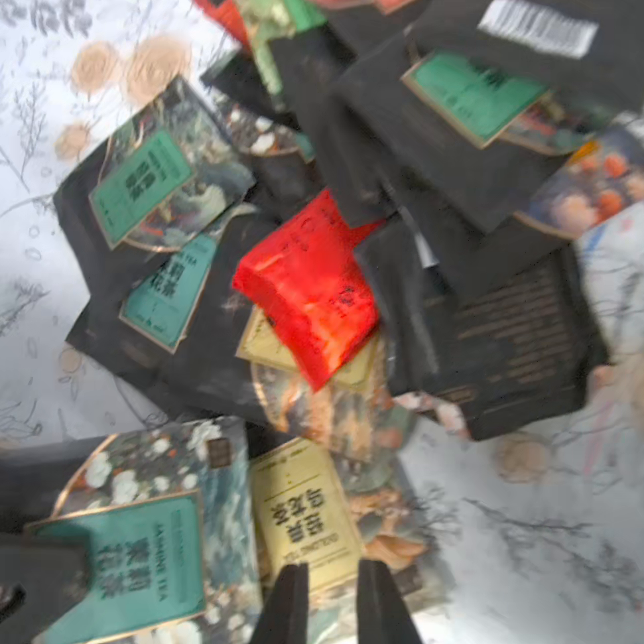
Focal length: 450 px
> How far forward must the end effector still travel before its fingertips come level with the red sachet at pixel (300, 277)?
9.0 centimetres
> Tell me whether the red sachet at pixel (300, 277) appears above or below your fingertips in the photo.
above
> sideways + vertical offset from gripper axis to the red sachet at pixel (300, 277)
1.3 centimetres to the left, then 3.2 centimetres up
